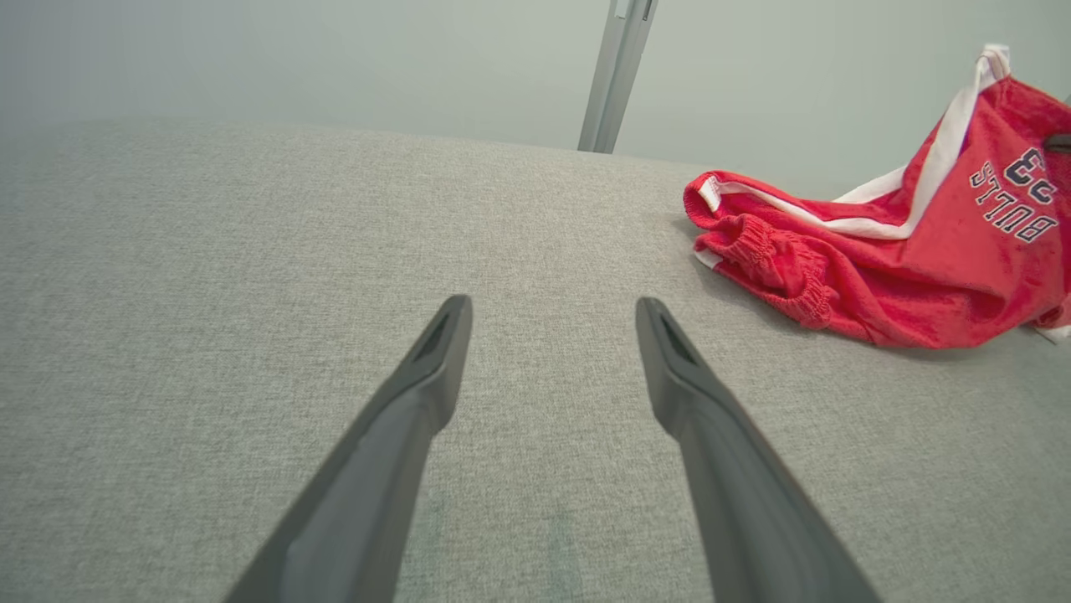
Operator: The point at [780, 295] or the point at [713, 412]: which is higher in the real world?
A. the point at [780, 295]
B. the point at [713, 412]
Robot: B
